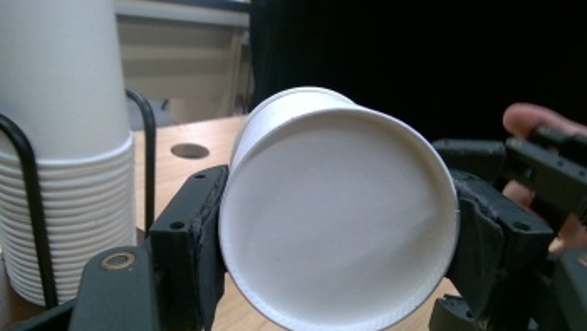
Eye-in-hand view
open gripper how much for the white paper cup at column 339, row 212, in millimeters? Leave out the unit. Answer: 57
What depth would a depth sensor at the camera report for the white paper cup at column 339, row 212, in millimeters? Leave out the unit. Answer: 90
